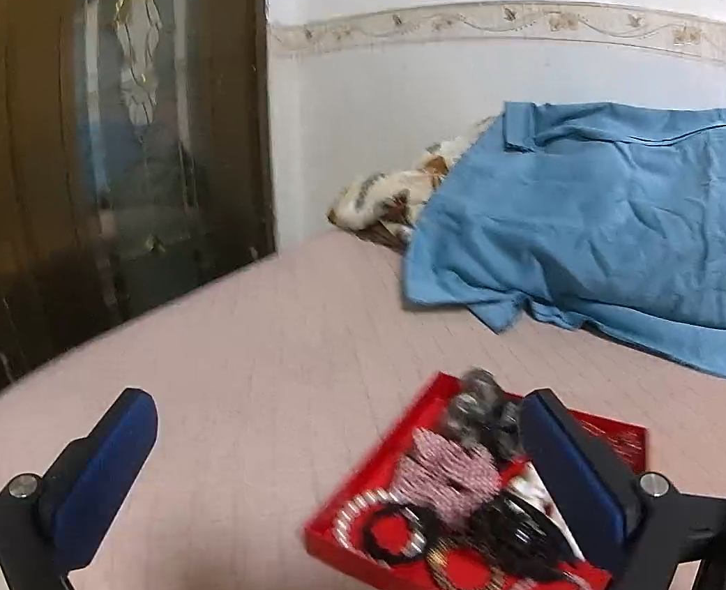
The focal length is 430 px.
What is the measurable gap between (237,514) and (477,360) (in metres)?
0.344

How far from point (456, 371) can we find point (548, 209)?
1.113ft

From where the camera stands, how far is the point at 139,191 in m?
0.883

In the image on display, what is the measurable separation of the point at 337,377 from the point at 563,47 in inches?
33.52

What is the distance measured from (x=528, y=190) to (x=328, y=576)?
67.9cm

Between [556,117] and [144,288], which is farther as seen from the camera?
[144,288]

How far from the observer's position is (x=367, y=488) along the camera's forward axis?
32.8 cm

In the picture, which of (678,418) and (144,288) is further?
(144,288)

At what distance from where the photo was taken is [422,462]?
319mm

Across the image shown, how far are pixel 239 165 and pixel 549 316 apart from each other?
903 mm

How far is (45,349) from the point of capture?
738 millimetres

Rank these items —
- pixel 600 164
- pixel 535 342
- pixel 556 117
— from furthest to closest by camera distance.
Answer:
pixel 556 117 → pixel 600 164 → pixel 535 342

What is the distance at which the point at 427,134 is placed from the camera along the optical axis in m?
1.019

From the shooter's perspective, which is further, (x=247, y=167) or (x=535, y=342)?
(x=247, y=167)

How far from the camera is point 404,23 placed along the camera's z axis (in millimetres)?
936

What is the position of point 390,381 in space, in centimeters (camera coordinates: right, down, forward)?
(3.2, 9.9, 48.2)

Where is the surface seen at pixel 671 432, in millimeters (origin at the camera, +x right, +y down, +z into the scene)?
(347, 158, 371)

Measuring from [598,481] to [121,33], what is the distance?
105.9 centimetres

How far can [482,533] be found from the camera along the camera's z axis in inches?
9.73

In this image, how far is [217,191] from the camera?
1086 millimetres

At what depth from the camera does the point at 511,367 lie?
1.669 ft

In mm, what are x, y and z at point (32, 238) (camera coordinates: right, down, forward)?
(-658, -102, 665)

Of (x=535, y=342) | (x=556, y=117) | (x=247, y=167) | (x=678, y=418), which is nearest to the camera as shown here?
(x=678, y=418)
